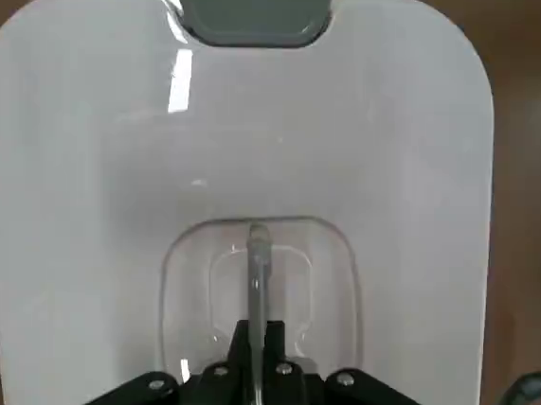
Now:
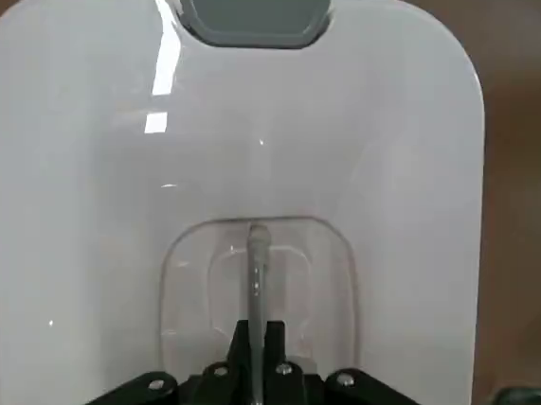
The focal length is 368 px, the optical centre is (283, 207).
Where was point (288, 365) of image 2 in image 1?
on the gripper
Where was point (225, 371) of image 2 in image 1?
on the gripper
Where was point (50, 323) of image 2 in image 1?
out of view
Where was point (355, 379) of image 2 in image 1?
on the gripper
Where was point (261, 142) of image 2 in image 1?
out of view
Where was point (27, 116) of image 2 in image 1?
out of view
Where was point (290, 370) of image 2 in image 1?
on the gripper
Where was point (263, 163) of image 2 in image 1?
out of view
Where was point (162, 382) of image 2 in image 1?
on the gripper
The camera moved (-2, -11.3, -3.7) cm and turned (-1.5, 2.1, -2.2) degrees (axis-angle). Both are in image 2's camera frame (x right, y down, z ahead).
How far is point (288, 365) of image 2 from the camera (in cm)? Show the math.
Match in image 1: it moves with the camera, so can't triangulate
Depth by eye ~ 11.0 cm
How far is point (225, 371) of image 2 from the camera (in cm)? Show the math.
Match in image 1: it moves with the camera, so can't triangulate
Depth by eye ~ 10.9 cm
